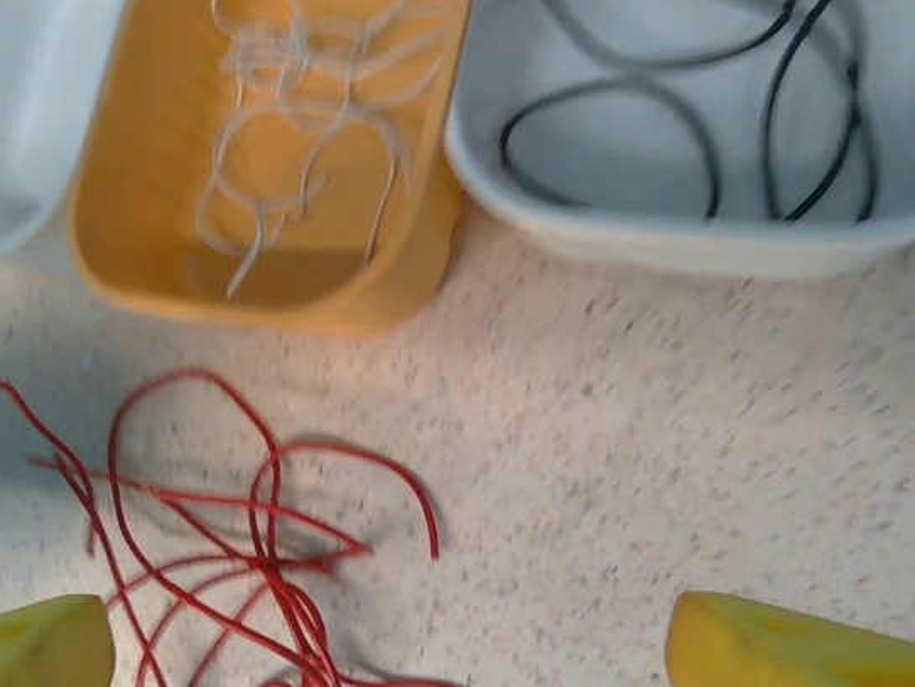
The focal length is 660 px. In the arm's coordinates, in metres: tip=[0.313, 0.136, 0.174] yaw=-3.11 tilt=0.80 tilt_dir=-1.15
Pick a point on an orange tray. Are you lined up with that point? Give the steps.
Orange tray: pixel (167, 102)
Where the gripper would land if lowered straight down: (554, 586)
Offset right in the picture ≈ -0.154 m
Offset up in the picture ≈ 0.220 m
Picture right, in the arm's axes = (cos(yaw), sin(yaw)) = (cos(-3.11), sin(-3.11)) = (-1.000, -0.032)
Picture up, in the arm's axes = (-sin(yaw), cos(yaw)) = (0.032, -1.000)
Move = offset right * picture right + offset up * picture up = -0.154 * (-1.000, -0.032) + 0.220 * (0.032, -1.000) = (0.161, -0.215) m
Goal = tip + move = (0.313, 0.136) + (0.161, -0.215) = (0.474, -0.079) m
Distance to move = sqrt(0.161^2 + (-0.215)^2) = 0.269 m
Lined up (within 0.02 m)? 0.269 >= 0.02, so no
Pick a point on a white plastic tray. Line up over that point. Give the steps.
White plastic tray: pixel (618, 152)
Where the gripper would land if lowered straight down: (554, 586)
Offset right in the picture ≈ 0.039 m
Offset up in the picture ≈ 0.160 m
Picture right, in the arm's axes = (cos(yaw), sin(yaw)) = (cos(-3.11), sin(-3.11)) = (-1.000, -0.032)
Picture up, in the arm's axes = (-sin(yaw), cos(yaw)) = (0.032, -1.000)
Move = offset right * picture right + offset up * picture up = 0.039 * (-1.000, -0.032) + 0.160 * (0.032, -1.000) = (-0.034, -0.161) m
Goal = tip + move = (0.313, 0.136) + (-0.034, -0.161) = (0.279, -0.025) m
Distance to move = sqrt((-0.034)^2 + (-0.161)^2) = 0.165 m
Lined up before the move (within 0.02 m)? 0.165 >= 0.02, so no
